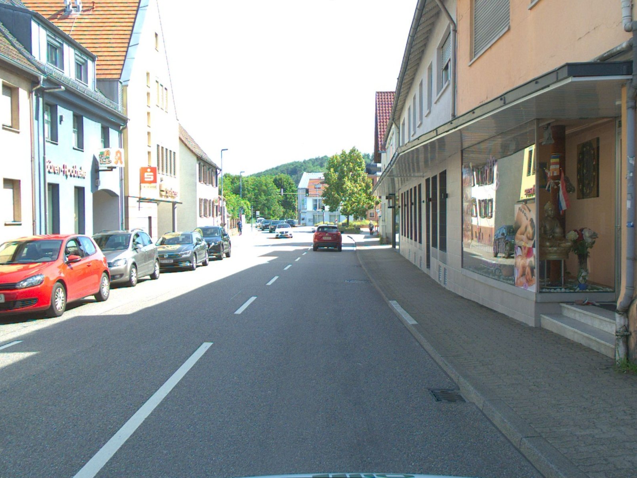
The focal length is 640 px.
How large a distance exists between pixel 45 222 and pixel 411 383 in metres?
17.8

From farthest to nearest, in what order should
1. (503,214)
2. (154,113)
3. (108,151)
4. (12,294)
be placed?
(154,113) > (108,151) > (503,214) > (12,294)

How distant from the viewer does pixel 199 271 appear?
23.6 meters

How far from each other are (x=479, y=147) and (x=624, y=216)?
6582 millimetres

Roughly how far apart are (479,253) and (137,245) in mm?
10510

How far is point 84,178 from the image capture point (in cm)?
2493

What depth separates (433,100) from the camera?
18150 millimetres

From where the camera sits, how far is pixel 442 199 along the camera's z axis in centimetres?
1659

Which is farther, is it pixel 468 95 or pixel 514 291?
pixel 468 95

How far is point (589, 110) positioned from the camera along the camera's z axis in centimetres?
839

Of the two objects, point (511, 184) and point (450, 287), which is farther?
point (450, 287)

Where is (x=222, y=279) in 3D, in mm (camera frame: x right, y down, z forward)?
(-2838, 1137, 19148)

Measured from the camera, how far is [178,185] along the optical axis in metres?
41.5

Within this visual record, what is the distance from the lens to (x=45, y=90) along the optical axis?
2092cm

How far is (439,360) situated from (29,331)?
6.31 m

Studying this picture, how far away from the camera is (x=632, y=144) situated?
6.36m

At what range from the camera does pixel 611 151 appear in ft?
22.1

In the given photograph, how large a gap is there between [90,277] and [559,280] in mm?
9240

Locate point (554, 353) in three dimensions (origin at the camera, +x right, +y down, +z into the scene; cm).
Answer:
(267, 124, 723)

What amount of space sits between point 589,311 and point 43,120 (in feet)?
61.2

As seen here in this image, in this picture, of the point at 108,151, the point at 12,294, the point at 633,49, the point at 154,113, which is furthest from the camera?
the point at 154,113

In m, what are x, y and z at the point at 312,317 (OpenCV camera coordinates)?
(-0.10, 1.33, 11.44)
